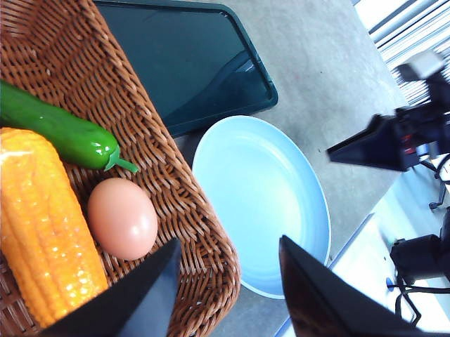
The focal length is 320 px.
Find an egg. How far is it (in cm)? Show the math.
Location: (122, 217)
Endpoints: (108, 178), (136, 259)
Size in pixels = √((136 - 108)² + (259 - 178)²) = 86 px
Actual size ≈ 6.0 cm
Distance from the camera = focal length × actual size / size in pixels = 320 × 6.0 / 86 = 22.3 cm
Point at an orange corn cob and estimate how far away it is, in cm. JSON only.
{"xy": [46, 224], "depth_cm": 18.0}
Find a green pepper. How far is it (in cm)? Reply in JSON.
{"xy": [60, 129], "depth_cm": 21.8}
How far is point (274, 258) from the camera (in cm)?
35.5
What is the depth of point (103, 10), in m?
0.330
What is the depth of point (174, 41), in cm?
38.1
